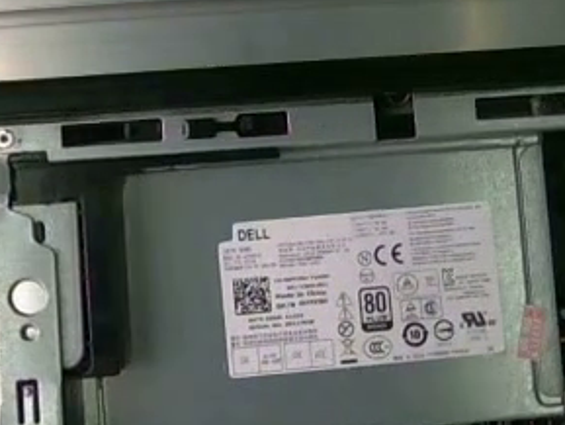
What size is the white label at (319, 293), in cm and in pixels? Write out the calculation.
Real size ≈ 7.7 cm
Edge pixels: (224, 302), (497, 277)
Apparent size = √((497 − 224)² + (302 − 277)²) = 274 px
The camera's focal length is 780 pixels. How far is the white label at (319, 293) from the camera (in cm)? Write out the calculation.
Distance from the camera = focal length × real size / apparent size = 780 × 7.7 / 274 = 21.9 cm
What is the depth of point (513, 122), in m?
0.209
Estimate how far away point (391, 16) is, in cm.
38.1
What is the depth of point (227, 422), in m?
0.212
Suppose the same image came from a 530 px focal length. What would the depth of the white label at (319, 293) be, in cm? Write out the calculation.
Distance from the camera = focal length × real size / apparent size = 530 × 7.7 / 274 = 14.9 cm
